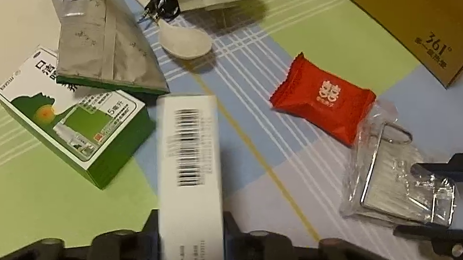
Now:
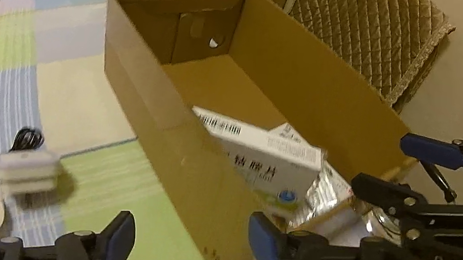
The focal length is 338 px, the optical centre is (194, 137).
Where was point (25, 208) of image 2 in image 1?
[218, 33]
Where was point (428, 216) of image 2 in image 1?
moved
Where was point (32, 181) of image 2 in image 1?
out of view
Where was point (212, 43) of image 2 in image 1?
out of view
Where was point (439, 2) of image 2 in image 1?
out of view
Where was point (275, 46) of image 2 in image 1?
out of view
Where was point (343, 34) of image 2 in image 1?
out of view
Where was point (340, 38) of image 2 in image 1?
out of view
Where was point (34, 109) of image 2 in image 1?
out of view
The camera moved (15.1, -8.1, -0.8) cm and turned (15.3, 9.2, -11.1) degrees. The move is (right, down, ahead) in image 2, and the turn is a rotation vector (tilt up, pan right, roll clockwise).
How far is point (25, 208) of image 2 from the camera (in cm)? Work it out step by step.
Match in image 1: (218, 33)
Lens distortion: too large to triangulate
Depth by eye ~ 29.5 cm
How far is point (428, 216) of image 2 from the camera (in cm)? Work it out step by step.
Match in image 1: it moved, so can't triangulate
Depth by eye ~ 14.4 cm
